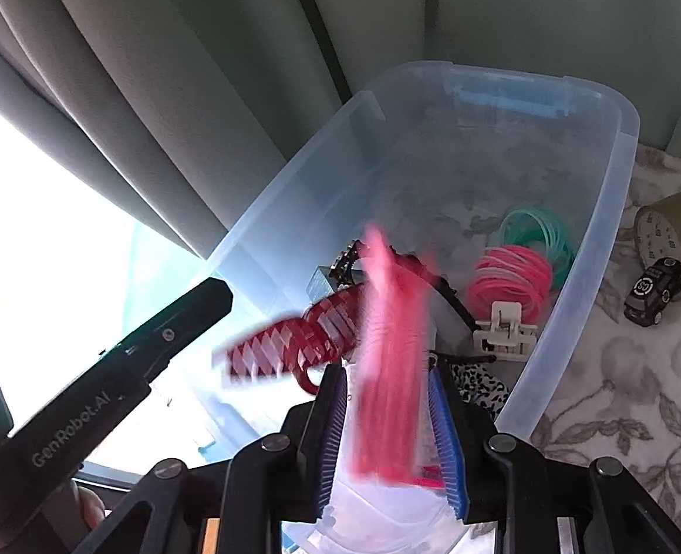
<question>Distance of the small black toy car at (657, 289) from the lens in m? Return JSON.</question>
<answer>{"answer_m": 0.20}</answer>
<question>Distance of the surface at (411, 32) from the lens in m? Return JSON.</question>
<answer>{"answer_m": 0.31}</answer>
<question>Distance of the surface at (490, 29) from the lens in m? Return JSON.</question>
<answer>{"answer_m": 0.28}</answer>
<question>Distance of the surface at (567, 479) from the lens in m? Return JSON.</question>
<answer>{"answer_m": 0.06}</answer>
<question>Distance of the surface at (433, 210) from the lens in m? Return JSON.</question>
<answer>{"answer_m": 0.37}</answer>
